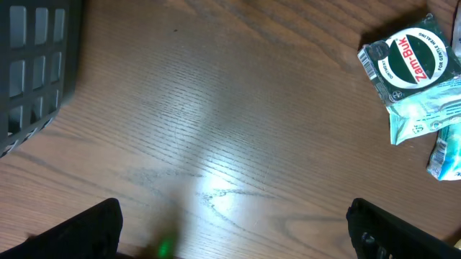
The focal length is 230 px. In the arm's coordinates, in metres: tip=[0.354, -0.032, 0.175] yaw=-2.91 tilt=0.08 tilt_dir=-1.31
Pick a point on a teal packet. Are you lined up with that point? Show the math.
Teal packet: at (444, 167)
Where the gripper would land: (231, 101)
Offset right in the image ≈ 0.243 m
Offset up in the image ≈ -0.069 m
Image right, in the arm's axes = (cos(yaw), sin(yaw)) = (cos(-2.91), sin(-2.91)) = (-0.973, -0.230)
Image up, in the arm's axes = (-sin(yaw), cos(yaw)) = (0.230, -0.973)
Move = offset right × image right + offset up × image up = 0.243 × (-0.973, -0.230) + (-0.069) × (0.230, -0.973) = (-0.252, 0.011) m
Target = tip + move = (0.354, -0.032) + (-0.252, 0.011) = (0.102, -0.021) m
Distance to move = √((-0.252)² + 0.011²) = 0.252 m
Lined up (within 0.02 m)? 0.252 ≥ 0.02, so no
